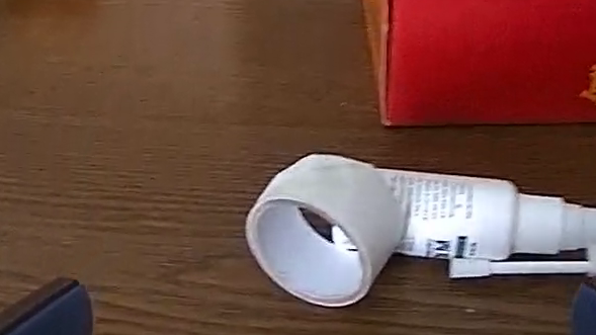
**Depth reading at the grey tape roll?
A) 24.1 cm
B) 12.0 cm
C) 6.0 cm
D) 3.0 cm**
A

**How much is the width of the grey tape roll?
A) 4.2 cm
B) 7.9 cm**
A

